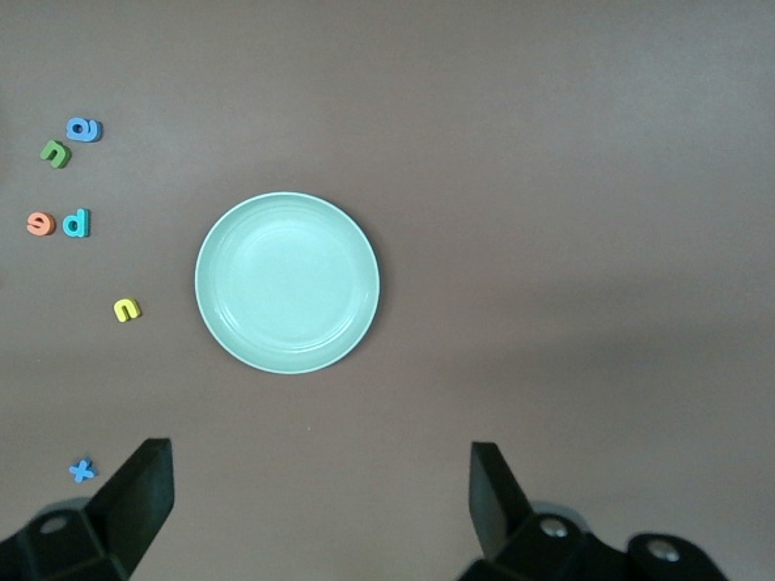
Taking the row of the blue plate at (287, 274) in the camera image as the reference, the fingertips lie below it.
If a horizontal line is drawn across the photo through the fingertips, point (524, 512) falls below it.
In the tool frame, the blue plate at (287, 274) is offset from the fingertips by 2.6 in left, 0.3 in up and 15.9 in forward.
